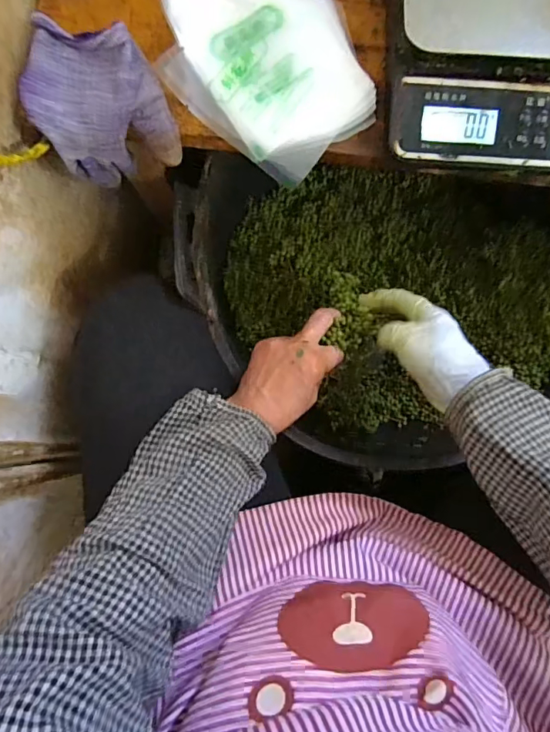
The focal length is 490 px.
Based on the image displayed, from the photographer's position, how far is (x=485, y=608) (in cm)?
36.6

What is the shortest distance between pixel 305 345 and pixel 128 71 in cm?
26.6

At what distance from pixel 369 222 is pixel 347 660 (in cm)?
51.0

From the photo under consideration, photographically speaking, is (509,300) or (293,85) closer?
(293,85)

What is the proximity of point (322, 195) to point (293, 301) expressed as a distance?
6.76 inches

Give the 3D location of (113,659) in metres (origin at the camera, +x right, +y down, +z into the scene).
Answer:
(-0.088, 0.163, 0.284)

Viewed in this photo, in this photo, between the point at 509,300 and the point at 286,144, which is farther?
the point at 509,300

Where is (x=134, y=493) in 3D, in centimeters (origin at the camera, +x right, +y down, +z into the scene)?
(-9.8, 8.9, 35.6)

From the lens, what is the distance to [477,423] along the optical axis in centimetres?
35.2

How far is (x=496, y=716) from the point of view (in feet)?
1.01

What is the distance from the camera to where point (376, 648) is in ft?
1.04

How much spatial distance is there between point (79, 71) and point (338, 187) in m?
0.34

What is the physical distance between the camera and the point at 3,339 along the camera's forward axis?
441 millimetres

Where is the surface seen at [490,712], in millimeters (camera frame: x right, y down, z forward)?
(139, 222, 307)

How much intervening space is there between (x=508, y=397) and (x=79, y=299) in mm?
468

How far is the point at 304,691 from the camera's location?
0.30m

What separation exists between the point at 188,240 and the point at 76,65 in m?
0.17

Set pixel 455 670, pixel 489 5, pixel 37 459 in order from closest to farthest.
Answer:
pixel 455 670 → pixel 489 5 → pixel 37 459

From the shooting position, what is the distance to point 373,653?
1.038 ft

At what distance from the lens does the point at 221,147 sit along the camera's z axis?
405mm

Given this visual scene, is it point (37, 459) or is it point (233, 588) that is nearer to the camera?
point (233, 588)

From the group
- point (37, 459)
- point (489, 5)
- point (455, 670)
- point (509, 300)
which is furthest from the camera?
point (509, 300)

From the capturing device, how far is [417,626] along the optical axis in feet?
1.07
